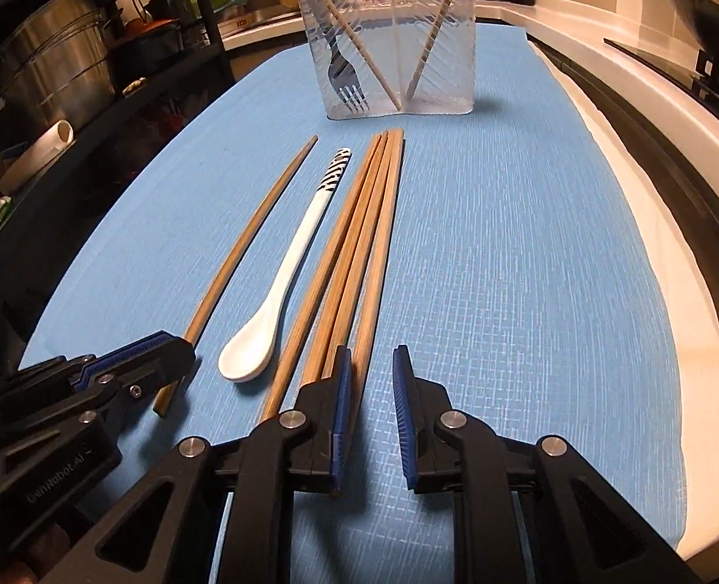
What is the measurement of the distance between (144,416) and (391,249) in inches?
6.09

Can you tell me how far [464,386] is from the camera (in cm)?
12.1

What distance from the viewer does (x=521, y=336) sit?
128mm

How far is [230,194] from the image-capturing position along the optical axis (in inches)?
9.02

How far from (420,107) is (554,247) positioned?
18.6 cm

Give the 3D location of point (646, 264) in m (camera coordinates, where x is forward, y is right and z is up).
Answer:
(0.134, 0.162, 0.014)

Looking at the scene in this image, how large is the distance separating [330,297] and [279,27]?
0.935 metres

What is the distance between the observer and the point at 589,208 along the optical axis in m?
0.166

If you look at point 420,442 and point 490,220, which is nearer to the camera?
point 420,442

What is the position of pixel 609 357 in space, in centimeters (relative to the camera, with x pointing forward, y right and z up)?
(11.2, 10.9, -3.0)

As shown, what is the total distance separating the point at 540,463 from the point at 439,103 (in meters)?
0.285

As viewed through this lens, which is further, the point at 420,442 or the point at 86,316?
the point at 86,316

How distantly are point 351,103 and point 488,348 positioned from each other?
9.68 inches

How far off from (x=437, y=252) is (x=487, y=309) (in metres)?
0.041

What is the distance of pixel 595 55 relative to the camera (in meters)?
0.259

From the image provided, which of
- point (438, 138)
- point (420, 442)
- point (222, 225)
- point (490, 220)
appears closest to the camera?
point (420, 442)

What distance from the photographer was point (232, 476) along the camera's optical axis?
0.067 meters

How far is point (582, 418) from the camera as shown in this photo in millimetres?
101

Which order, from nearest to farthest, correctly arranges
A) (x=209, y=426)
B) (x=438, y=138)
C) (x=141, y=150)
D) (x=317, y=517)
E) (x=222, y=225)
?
(x=317, y=517), (x=209, y=426), (x=222, y=225), (x=438, y=138), (x=141, y=150)

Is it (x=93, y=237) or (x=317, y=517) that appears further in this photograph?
(x=93, y=237)

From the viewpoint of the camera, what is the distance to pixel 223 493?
2.64 inches

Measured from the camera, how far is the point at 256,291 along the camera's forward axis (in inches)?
6.55

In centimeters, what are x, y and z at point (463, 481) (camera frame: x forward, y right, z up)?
(5.9, 2.2, -4.1)
